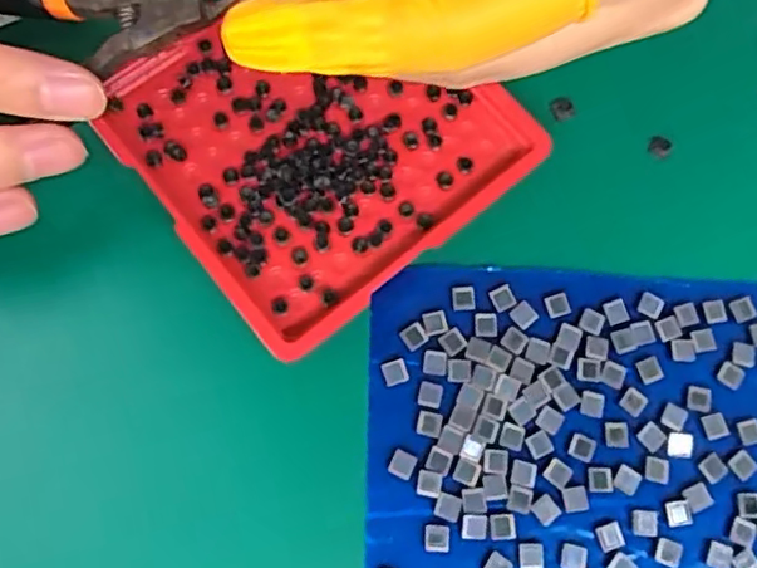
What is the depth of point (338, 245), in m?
0.212
